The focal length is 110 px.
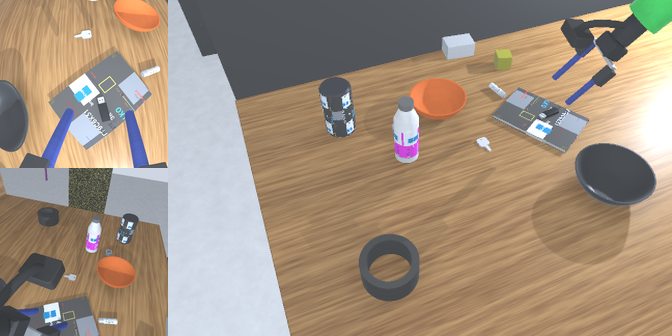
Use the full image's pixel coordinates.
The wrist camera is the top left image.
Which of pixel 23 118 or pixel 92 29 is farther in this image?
pixel 92 29

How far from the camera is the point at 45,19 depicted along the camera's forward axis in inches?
10.76

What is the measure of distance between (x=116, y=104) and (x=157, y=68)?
0.416 feet

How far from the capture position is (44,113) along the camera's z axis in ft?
0.74

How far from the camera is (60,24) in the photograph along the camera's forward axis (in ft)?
0.86

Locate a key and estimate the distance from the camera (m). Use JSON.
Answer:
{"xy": [84, 34], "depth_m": 0.246}

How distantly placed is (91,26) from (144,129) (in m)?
0.28

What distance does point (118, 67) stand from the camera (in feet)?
0.72

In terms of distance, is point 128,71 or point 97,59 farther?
point 97,59

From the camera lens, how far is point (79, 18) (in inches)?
10.32

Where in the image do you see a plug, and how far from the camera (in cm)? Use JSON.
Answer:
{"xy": [103, 110], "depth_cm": 19.7}

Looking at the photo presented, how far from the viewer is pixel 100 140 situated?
0.20 metres

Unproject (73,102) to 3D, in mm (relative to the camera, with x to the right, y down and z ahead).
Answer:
(-22, 36, 214)

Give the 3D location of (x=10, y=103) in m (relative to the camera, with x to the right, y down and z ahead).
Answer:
(-0.191, 0.048, 0.233)

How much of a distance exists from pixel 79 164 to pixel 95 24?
342mm

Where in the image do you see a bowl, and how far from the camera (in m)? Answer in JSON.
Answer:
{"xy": [6, 116], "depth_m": 0.228}

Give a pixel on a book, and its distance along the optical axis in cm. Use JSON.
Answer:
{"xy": [94, 85], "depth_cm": 21.6}

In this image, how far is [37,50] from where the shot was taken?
25.4 cm

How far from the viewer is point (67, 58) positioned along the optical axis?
0.794 ft

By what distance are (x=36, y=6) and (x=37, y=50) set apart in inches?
7.67

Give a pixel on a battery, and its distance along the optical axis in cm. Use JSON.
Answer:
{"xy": [150, 71], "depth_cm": 20.5}
